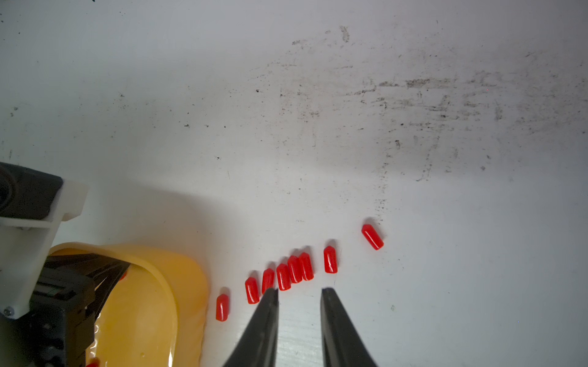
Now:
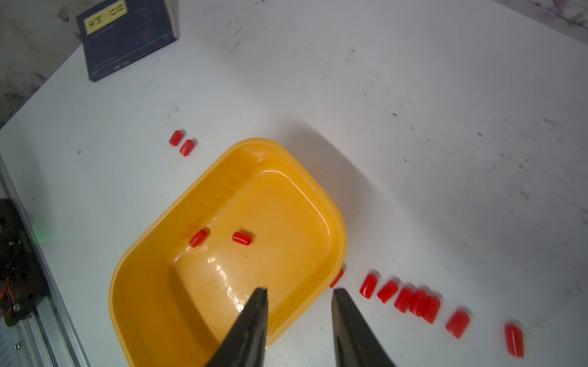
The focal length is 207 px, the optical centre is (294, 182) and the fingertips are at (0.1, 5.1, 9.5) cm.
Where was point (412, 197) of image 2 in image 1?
[242, 184]
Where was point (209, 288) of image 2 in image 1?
out of view
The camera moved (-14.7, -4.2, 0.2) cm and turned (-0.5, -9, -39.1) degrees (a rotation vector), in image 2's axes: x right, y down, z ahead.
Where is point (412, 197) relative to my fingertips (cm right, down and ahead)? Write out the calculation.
Same point in image 1: (242, 184)
Lens distortion: small
Corrected for the turn = (242, 184) rotated by (0.5, 9, 39.1) degrees = (284, 160)
Parallax in x = 284 - 412 = -128 px
Pixels from centre = 284 - 294 = -10 px
Depth = (focal length * move right - pixels from centre * move ahead) / parallax = (207 * (-14.7) - (-10) * 0.2) / (-128) = (-3042.9 - (-2)) / (-128) = -3040.9 / (-128) = 23.8 cm
Right of the camera = (x - centre x) * depth / focal length = (412 - 294) * 23.8 / 207 = 13.6 cm
Down from the camera = (y - centre y) * depth / focal length = (197 - 182) * 23.8 / 207 = 1.7 cm
From the fingertips = (right, down, depth) - fingertips = (13.6, 1.7, 23.8) - (0.1, 5.1, 9.5) = (13.5, -3.4, 14.3) cm
Would the fingertips close on that exact spot? no
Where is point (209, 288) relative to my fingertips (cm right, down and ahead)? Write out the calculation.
Same point in image 1: out of view, so can't triangulate
Estimated depth ~ 26.0 cm
Right of the camera ~ -10.7 cm
Down from the camera ~ 12.5 cm
From the fingertips = (right, down, depth) - fingertips = (-10.7, 12.5, 26.0) - (0.1, 5.1, 9.5) = (-10.8, 7.4, 16.5) cm
Would the fingertips close on that exact spot? no
